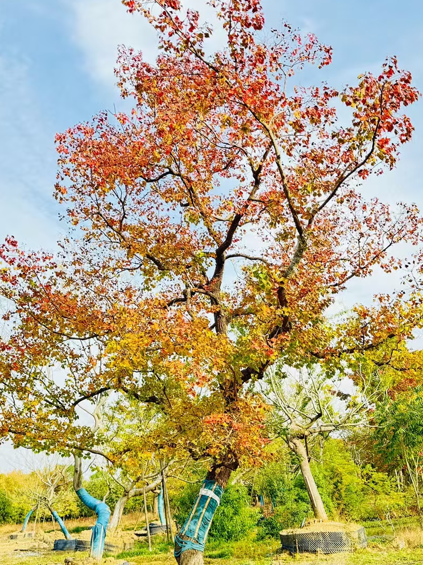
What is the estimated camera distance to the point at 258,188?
378 inches

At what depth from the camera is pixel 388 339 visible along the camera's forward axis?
28.2 ft

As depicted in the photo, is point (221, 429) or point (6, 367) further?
point (6, 367)

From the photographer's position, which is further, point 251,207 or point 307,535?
point 307,535

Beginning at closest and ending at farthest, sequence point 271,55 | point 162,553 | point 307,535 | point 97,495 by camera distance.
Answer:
point 271,55, point 307,535, point 162,553, point 97,495

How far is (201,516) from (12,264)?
5615 millimetres

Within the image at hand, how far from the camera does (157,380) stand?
349 inches

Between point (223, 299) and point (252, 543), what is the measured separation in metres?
9.43

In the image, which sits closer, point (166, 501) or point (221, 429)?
point (221, 429)

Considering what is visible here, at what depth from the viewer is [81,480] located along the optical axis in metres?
12.4

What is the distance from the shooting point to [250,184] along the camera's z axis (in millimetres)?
9634

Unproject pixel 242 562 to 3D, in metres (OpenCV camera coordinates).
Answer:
(0.74, 6.83, 12.16)

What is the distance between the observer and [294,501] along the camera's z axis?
1672 cm

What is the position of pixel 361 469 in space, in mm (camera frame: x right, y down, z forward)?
(5410, 6776, 18184)

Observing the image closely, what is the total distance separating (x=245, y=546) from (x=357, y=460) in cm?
974

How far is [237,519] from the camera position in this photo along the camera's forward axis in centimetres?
1658

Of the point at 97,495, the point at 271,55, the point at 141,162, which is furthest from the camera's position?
the point at 97,495

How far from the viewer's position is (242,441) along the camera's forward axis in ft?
24.5

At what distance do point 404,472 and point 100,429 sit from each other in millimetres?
14595

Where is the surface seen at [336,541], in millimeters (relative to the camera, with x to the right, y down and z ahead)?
(2973, 6169, 11939)

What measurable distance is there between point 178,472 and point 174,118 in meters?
16.5

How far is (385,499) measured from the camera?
14888 millimetres

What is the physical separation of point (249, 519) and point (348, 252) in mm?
11338
